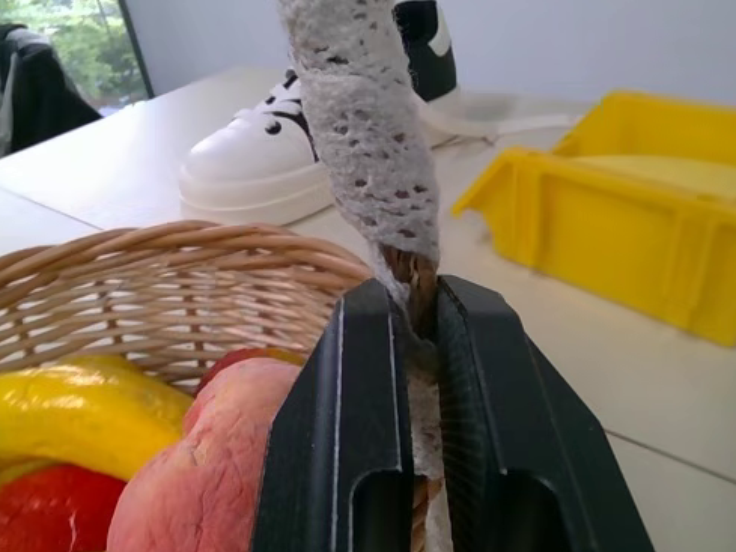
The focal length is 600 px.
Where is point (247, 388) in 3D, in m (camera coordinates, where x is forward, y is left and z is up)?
(0.152, 0.031, -0.029)

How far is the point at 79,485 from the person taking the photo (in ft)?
0.598

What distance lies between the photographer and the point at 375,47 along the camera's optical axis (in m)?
0.079

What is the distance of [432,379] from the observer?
0.304 feet

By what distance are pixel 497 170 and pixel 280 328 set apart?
0.523 ft

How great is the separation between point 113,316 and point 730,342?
0.872 feet

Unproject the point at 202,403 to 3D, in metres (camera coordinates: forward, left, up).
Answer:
(0.159, 0.044, -0.034)

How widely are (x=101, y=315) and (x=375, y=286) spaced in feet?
0.603

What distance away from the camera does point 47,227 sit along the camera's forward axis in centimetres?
47.8

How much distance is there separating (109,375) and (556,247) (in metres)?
0.231

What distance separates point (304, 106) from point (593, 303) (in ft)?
0.864

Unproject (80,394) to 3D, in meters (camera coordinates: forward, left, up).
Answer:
(0.188, 0.092, -0.038)

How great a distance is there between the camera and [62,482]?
0.183 meters

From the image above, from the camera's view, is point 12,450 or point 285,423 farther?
point 12,450

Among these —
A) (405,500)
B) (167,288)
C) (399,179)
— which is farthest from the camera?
(167,288)

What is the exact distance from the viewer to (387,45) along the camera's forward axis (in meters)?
0.080

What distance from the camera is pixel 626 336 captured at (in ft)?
0.936

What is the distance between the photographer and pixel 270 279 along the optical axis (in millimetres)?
235

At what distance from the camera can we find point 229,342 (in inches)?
9.61

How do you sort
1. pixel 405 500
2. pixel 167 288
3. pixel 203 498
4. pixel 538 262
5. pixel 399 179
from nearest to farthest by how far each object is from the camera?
1. pixel 405 500
2. pixel 399 179
3. pixel 203 498
4. pixel 167 288
5. pixel 538 262

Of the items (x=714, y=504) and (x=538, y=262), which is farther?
(x=538, y=262)

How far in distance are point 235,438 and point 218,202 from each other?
0.290 metres

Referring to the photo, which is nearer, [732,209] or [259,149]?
[732,209]
